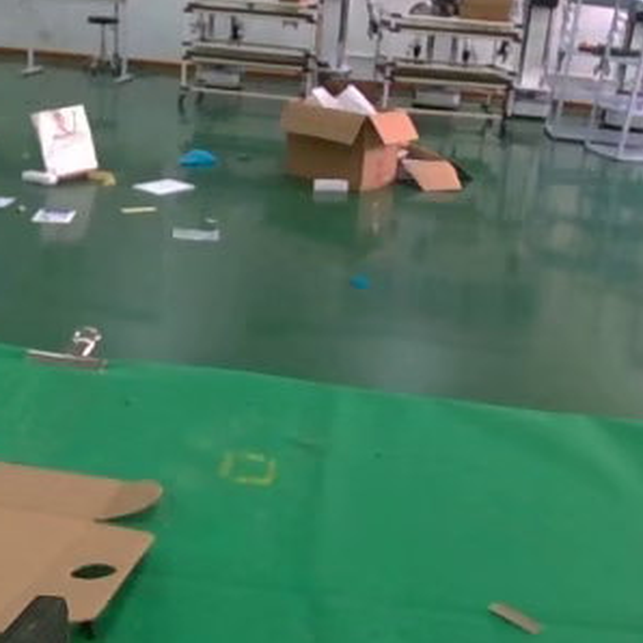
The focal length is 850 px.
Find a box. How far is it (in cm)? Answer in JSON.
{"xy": [331, 145], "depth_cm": 427.2}
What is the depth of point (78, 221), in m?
3.66
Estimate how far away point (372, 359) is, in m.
2.70
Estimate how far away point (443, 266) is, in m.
3.54
